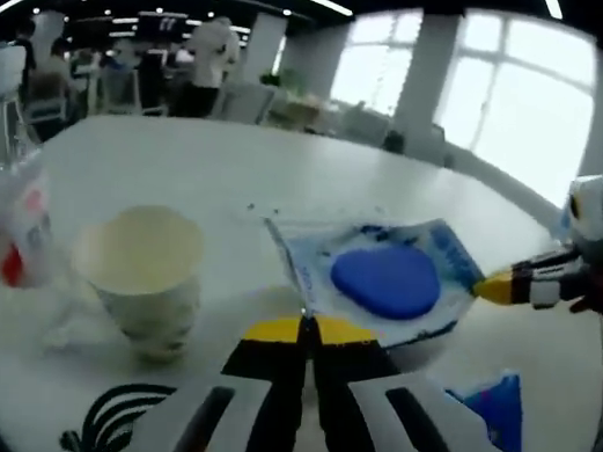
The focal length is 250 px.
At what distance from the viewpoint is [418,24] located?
2127 millimetres

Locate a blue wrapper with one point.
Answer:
(495, 406)

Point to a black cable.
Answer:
(117, 421)

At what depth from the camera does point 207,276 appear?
0.20m

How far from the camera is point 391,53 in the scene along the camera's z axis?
270.0cm

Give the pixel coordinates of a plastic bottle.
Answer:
(13, 218)

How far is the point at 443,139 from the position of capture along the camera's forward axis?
4.558 ft

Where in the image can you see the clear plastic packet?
(383, 283)

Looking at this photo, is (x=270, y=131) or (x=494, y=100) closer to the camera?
(x=270, y=131)

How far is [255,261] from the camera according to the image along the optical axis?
23.2cm

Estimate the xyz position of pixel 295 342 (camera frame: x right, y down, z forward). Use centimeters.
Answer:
(-0.2, 4.0, 7.8)

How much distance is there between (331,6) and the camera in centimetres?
275.5

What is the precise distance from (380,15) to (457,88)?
206.2 cm

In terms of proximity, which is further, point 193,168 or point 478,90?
point 478,90

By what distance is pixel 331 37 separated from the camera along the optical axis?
12.595ft

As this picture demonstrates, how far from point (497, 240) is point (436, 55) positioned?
2775mm

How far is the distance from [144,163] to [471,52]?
119.76 inches

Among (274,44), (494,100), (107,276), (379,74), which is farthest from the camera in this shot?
(274,44)

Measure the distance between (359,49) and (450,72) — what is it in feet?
6.36

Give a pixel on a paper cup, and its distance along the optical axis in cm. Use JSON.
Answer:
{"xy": [146, 283], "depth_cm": 8.6}

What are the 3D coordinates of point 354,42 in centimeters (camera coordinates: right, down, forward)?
(91.5, -315.8, 330.6)

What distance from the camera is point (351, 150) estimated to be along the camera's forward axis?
2.795 feet
